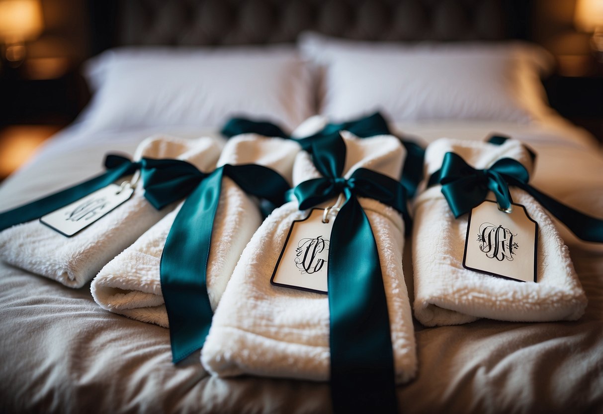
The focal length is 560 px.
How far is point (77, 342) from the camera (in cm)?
53.8
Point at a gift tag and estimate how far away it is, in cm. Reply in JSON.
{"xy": [87, 209], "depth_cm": 68.0}
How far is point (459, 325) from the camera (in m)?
0.564
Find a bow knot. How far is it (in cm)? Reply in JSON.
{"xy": [477, 182], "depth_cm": 66.5}
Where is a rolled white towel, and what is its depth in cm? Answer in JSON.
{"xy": [302, 314], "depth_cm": 52.0}
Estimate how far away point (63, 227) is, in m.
0.653
